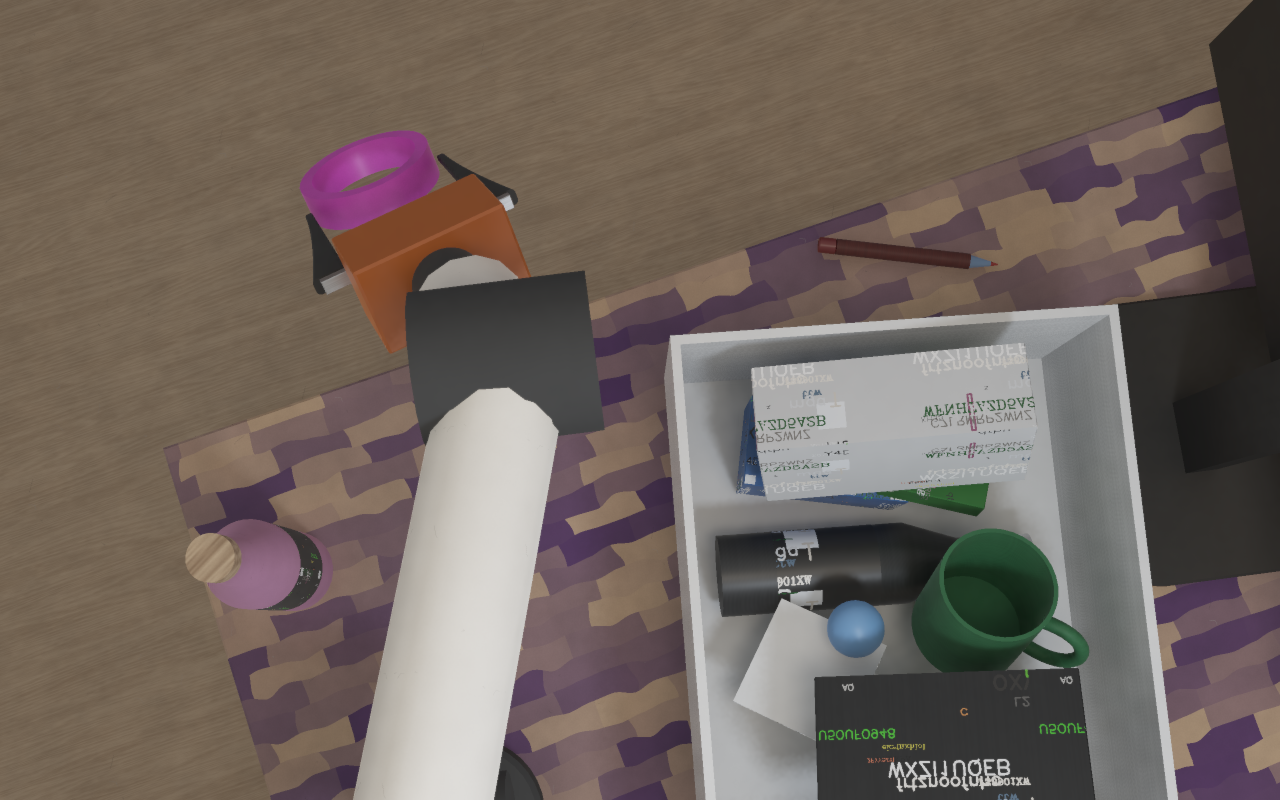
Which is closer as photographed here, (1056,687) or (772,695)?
(1056,687)

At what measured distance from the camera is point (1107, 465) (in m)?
1.029

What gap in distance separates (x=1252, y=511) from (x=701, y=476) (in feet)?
1.379

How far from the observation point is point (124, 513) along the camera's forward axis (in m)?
2.024

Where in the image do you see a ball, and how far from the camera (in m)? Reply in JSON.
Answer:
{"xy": [855, 629], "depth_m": 1.030}

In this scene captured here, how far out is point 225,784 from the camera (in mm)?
1972

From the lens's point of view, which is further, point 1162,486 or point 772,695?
point 1162,486

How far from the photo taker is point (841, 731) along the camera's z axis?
3.189 ft

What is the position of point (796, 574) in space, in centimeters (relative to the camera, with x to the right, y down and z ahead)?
(11.3, 12.6, 108.3)

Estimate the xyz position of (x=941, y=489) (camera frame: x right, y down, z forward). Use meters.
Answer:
(0.209, 0.062, 1.040)

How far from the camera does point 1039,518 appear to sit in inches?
45.29

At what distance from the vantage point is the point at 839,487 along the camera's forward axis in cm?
103.0

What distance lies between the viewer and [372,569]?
3.752 feet

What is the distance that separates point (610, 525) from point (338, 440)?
0.720 ft

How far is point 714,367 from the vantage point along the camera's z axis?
3.609 feet

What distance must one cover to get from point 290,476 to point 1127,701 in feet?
2.070

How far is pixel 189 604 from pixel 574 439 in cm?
103.9

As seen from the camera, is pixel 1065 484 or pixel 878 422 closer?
pixel 878 422
